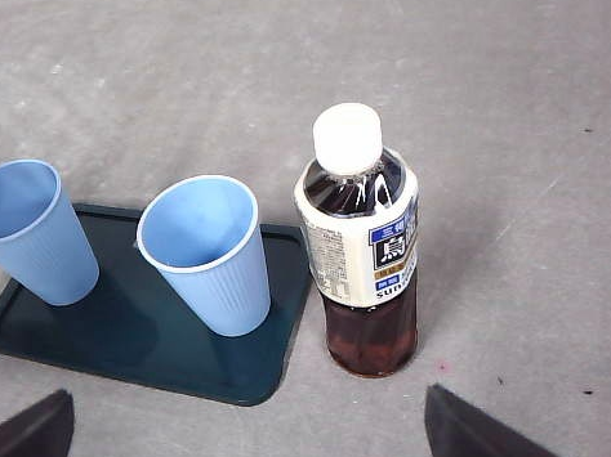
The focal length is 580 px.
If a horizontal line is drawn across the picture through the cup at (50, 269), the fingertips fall below it.
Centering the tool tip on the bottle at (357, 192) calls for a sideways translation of 5.1 cm right.
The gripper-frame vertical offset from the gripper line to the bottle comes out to 0.5 cm up.
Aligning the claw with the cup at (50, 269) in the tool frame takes 15.5 cm left and 9.4 cm down.
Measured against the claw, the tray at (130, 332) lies left.
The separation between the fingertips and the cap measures 17.3 cm.
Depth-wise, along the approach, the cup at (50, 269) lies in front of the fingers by 31.9 cm.
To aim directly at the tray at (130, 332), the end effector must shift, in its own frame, down.
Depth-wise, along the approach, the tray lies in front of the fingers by 31.5 cm.
